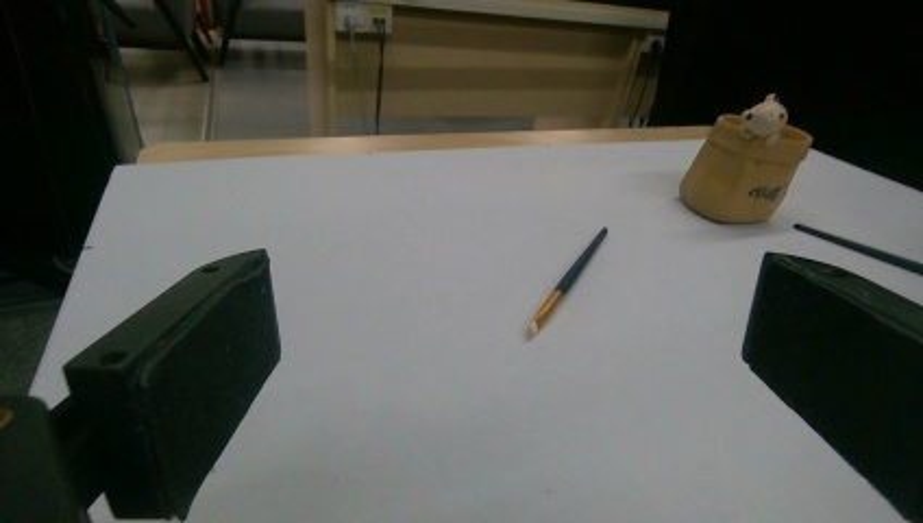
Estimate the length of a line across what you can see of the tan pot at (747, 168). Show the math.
Real size ≈ 7.9 cm
Opposite edges: (702, 147), (787, 190)
Size in the image = √((787 − 702)² + (190 − 147)²) = 95 px
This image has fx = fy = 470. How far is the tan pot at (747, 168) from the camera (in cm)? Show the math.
Distance from the camera = focal length × real size / size in the image = 470 × 7.9 / 95 = 39.1 cm
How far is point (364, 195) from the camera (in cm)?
37.5
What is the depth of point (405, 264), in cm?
30.3
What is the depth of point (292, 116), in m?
2.545
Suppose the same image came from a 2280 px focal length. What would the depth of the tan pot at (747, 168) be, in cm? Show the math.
Distance from the camera = focal length × real size / size in the image = 2280 × 7.9 / 95 = 189.6 cm
